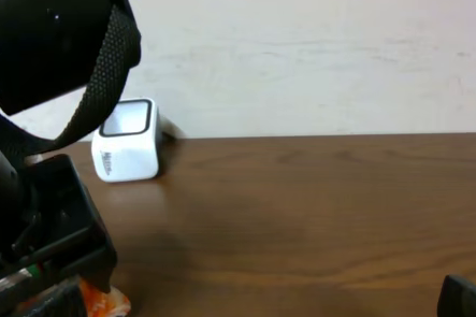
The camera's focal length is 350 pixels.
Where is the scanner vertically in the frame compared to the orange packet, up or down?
up
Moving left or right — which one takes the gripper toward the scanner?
left
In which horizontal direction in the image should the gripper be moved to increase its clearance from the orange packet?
right
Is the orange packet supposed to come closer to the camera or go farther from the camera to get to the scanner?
farther
